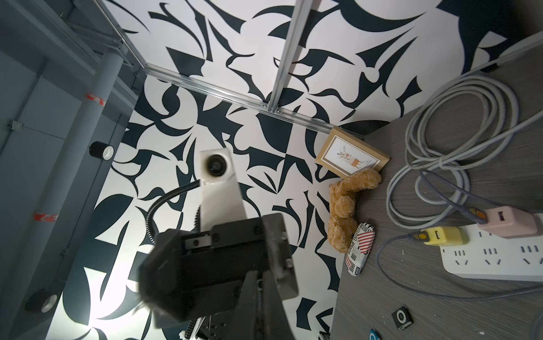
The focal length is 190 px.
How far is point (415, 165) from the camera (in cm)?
48.1
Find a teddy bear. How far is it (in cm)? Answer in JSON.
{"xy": [364, 178], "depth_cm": 60.1}
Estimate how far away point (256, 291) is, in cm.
7.9
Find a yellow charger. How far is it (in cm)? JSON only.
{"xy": [442, 235], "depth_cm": 31.3}
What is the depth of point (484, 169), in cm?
34.7
